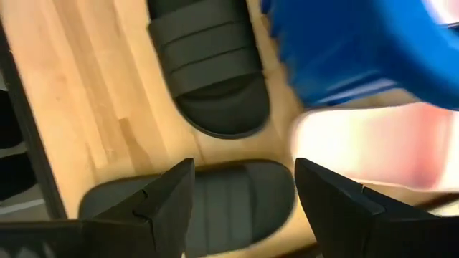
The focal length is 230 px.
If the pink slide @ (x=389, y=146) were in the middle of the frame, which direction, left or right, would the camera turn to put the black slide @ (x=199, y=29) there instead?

left

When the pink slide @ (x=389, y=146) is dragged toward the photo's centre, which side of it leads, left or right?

left

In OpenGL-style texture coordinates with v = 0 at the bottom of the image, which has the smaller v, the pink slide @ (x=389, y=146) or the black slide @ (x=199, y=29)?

the pink slide

